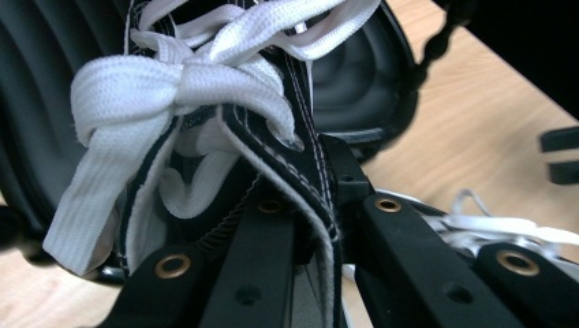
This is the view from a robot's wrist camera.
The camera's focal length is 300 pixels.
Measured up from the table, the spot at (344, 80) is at 0.105m.
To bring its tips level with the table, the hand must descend 0.188m.
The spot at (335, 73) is 0.107m above the table.
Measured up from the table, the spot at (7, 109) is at 0.132m.
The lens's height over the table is 0.282m.
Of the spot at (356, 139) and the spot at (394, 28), the spot at (394, 28) is higher.
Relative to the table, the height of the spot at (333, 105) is 0.098m.
